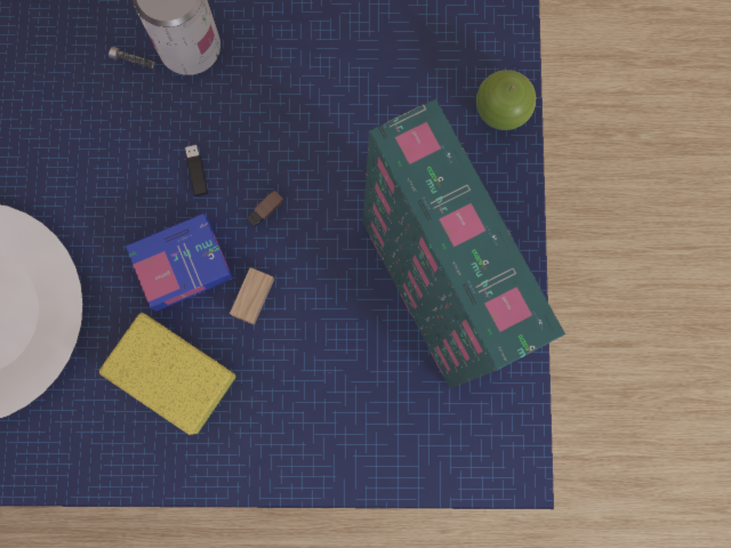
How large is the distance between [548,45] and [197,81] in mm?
961

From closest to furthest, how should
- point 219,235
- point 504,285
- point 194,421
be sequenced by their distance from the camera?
point 504,285
point 194,421
point 219,235

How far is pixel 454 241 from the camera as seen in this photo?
615 millimetres

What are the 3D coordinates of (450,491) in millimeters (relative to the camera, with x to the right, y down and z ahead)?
(84, 214, 868)

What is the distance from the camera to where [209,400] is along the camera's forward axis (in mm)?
839

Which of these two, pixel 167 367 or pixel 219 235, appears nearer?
pixel 167 367

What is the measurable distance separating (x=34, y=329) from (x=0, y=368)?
50 mm

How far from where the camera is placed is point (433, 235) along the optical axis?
0.61 metres

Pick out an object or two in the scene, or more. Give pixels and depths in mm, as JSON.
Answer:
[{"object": "box", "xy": [450, 249], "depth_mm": 614}, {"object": "plug", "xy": [195, 171], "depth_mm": 912}, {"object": "block", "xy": [251, 296], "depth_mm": 881}]

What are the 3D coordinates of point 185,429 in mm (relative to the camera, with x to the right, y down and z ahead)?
(-170, 147, 834)

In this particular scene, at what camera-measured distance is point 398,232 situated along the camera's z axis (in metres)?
0.72

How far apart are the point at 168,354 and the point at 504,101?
1.357 feet

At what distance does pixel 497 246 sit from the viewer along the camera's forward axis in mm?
615

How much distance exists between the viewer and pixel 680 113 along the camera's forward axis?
5.515 ft

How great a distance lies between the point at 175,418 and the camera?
83.6 centimetres

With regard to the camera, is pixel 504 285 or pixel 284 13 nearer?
pixel 504 285

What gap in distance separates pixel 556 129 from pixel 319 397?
38.35 inches

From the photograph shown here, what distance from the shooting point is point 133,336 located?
0.85m
